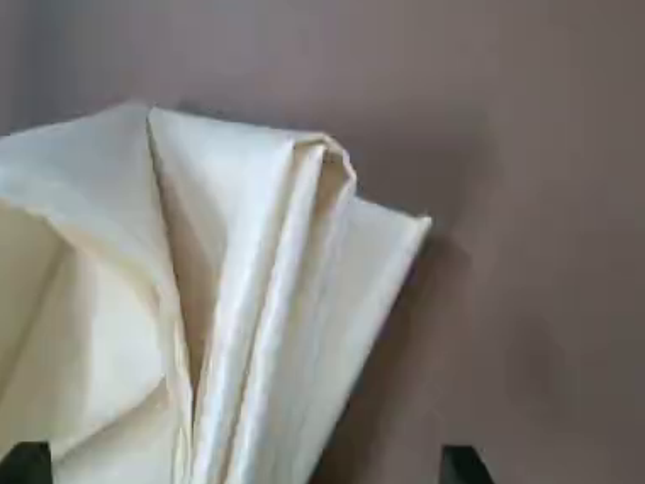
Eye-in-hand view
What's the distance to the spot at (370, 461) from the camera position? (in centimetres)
26.1
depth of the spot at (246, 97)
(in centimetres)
34.5
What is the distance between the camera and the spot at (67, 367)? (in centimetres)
31.7
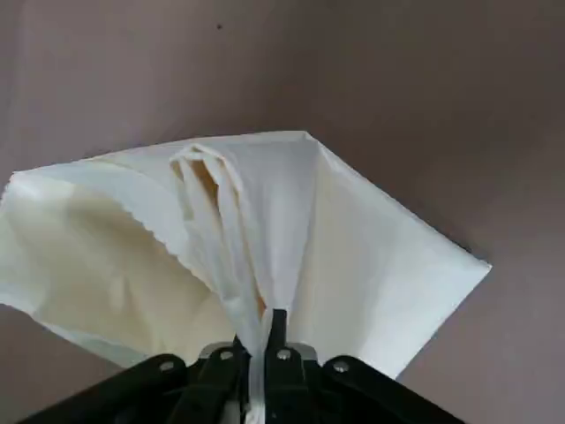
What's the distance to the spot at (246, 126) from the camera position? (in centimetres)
27.3
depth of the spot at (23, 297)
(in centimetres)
21.8
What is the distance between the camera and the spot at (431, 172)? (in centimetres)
28.2
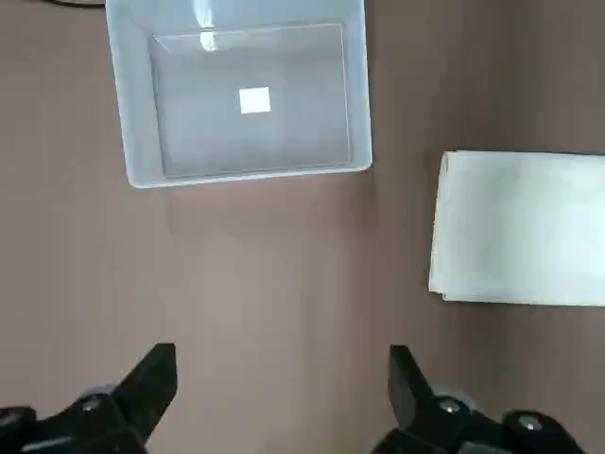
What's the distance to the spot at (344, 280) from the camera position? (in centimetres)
60.5
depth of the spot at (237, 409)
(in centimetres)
63.1
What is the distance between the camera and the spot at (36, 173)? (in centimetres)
57.9
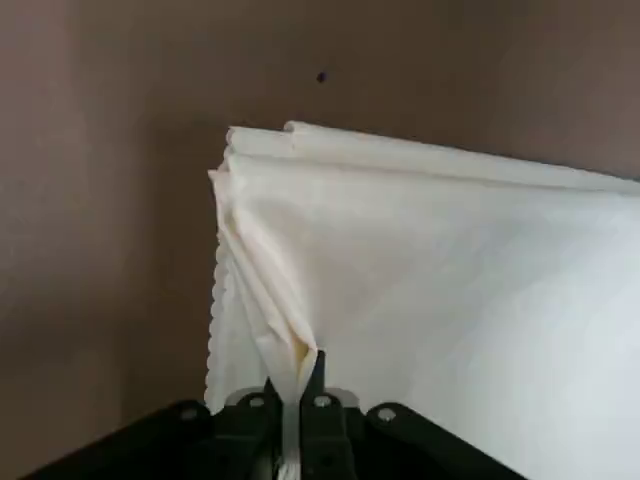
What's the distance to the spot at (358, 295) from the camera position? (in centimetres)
16.7
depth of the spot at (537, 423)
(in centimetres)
20.9
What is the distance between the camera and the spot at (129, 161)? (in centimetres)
13.0
